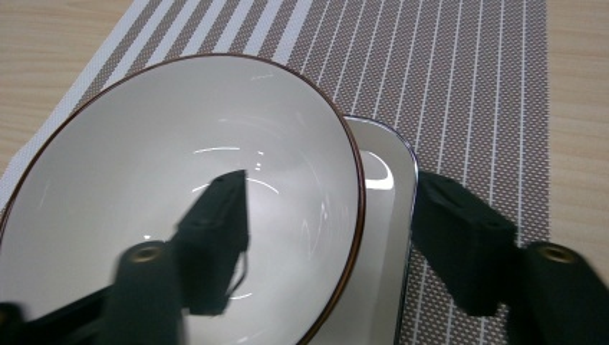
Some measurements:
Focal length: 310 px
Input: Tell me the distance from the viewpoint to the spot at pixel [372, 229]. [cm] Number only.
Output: 14.9
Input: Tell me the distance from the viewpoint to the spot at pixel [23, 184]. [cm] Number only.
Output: 10.3
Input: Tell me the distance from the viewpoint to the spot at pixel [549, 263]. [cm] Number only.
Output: 6.2
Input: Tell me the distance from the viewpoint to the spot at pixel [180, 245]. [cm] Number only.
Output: 6.4
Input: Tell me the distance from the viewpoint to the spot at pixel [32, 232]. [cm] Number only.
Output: 10.5
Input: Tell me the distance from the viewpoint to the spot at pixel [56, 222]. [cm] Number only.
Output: 11.2
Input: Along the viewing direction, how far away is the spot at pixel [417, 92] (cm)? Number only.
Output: 18.2
